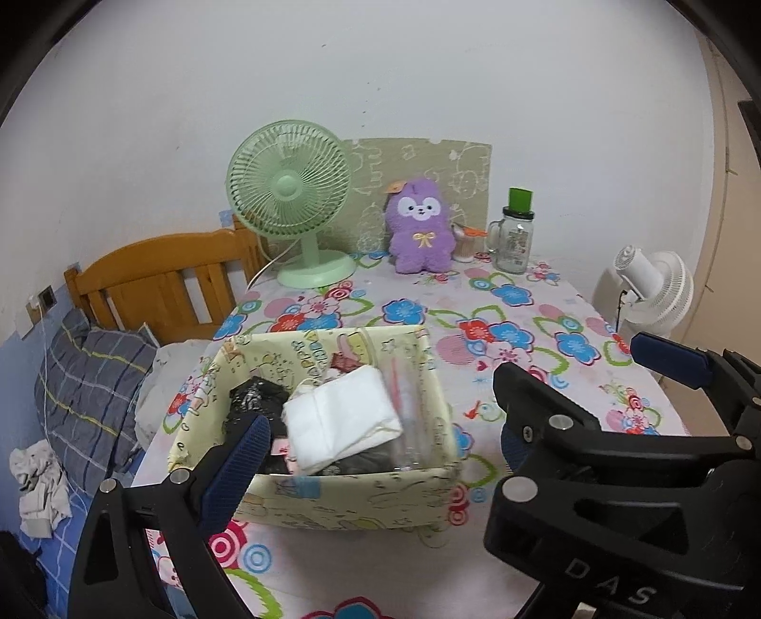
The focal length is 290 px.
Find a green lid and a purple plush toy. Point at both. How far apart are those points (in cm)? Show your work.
Green lid: pixel (520, 200), depth ≈ 51.4 cm
Purple plush toy: pixel (421, 228), depth ≈ 56.7 cm
Gap across the image ≈ 21.6 cm
Depth gap = 56.7 - 51.4 = 5.3 cm
Distance = √(gap across the image² + depth gap²) = √(21.6² + 5.3²) = 22.2 cm
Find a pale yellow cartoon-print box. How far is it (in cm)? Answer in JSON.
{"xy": [332, 499], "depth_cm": 15.1}
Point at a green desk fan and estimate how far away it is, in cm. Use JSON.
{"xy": [290, 190], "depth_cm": 41.1}
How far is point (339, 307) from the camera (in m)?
0.498
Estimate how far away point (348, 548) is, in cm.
18.9
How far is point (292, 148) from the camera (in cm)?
38.4
